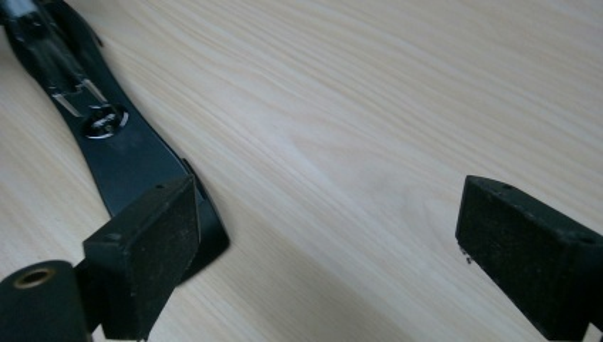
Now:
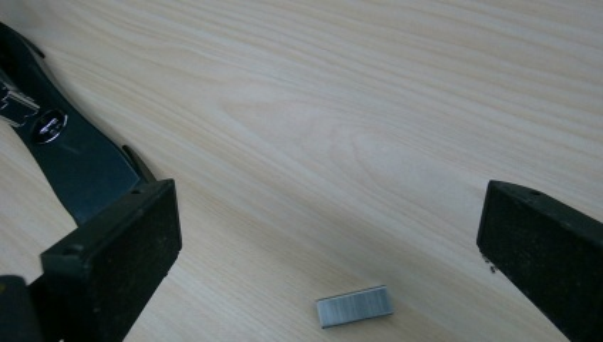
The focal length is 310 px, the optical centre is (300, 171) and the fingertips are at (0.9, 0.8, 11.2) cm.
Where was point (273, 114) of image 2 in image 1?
[345, 159]
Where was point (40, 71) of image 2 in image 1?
[101, 61]
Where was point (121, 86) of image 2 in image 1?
[184, 95]
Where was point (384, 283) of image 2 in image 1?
out of view
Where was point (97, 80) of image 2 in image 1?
[158, 83]
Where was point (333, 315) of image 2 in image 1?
out of view
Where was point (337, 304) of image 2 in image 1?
out of view
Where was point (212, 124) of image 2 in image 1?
[280, 156]
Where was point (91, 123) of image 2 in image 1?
[151, 126]
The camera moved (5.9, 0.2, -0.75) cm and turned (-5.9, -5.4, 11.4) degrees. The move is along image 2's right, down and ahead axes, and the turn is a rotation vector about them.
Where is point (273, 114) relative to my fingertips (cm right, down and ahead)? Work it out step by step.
Same point in image 1: (345, 159)
Lens distortion: small
Corrected for the turn = (345, 159) rotated by (5.9, 5.4, -11.4) degrees = (369, 115)
Shift in x = 369 - 273 = 96 px
Pixels from centre = 369 - 300 = 69 px
Depth = (focal length × move right - pixels from centre × move ahead) / shift = (310 × 5.9 - 69 × (-0.75)) / 96 = (1829 - (-51.75)) / 96 = 1880.75 / 96 = 19.6 cm
Right of the camera = (x - centre x) × depth / focal length = (273 - 300) × 19.6 / 310 = -1.7 cm
Down from the camera = (y - centre y) × depth / focal length = (114 - 171) × 19.6 / 310 = -3.6 cm
From the fingertips = (right, down, depth) - fingertips = (-1.7, -3.6, 19.6) - (0.9, 0.8, 11.2) = (-2.6, -4.4, 8.4) cm
Between the fingers? no
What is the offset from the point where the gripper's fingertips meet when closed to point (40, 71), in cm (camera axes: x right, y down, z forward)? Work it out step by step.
Same point in image 1: (101, 61)
Lens distortion: small
Corrected for the turn = (101, 61) rotated by (5.9, 5.4, -11.4) degrees = (114, 70)
Shift in x = 114 - 40 = 74 px
Pixels from centre = 114 - 300 = -186 px
Depth = (focal length × move right - pixels from centre × move ahead) / shift = (310 × 5.9 - (-186) × (-0.75)) / 74 = (1829 - 139.5) / 74 = 1689.5 / 74 = 22.8 cm
Right of the camera ≈ -19.3 cm
Down from the camera ≈ -7.4 cm
From the fingertips = (right, down, depth) - fingertips = (-19.3, -7.4, 22.8) - (0.9, 0.8, 11.2) = (-20.2, -8.2, 11.6) cm
Between the fingers? no
